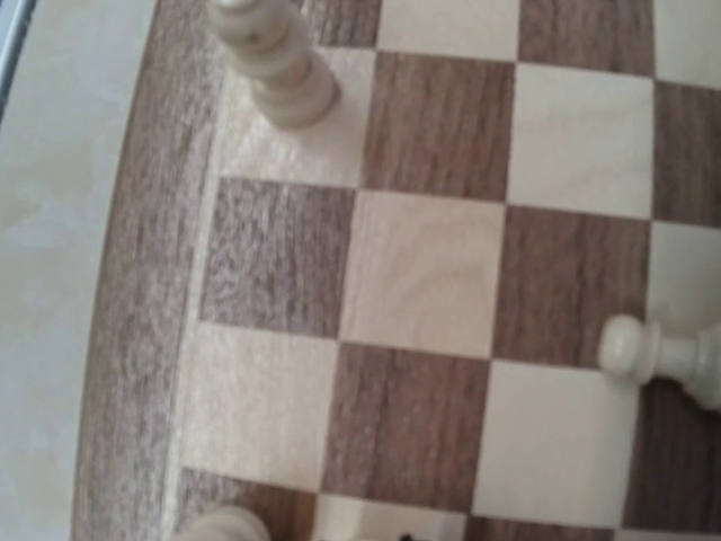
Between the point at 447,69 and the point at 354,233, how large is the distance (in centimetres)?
4.0

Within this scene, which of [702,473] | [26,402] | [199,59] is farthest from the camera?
[26,402]

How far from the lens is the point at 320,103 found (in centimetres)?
11.3

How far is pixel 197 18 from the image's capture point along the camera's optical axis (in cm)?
12.5

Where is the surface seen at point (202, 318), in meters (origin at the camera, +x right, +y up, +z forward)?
(-0.032, -0.010, 0.117)

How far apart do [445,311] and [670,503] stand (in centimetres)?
6.0

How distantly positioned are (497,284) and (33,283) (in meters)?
0.125

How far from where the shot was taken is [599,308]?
10.7 cm

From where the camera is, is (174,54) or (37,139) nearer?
(174,54)

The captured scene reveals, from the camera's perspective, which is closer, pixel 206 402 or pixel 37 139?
pixel 206 402

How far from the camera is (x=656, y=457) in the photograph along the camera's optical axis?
10.2cm

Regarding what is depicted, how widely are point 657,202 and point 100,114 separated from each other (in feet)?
0.471

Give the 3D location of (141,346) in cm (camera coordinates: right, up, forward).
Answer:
(-4.6, -1.6, 11.8)

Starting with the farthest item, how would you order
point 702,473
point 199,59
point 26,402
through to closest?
1. point 26,402
2. point 199,59
3. point 702,473

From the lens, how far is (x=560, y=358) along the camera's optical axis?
0.107m

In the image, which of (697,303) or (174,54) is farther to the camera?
(174,54)

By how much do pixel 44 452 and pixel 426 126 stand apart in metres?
0.132

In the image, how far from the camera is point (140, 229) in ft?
0.396

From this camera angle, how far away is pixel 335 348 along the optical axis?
113 mm

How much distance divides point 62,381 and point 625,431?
0.456ft

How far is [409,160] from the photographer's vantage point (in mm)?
115

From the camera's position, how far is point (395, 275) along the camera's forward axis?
113 millimetres

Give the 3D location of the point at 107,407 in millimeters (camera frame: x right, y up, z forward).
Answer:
(-54, -30, 117)
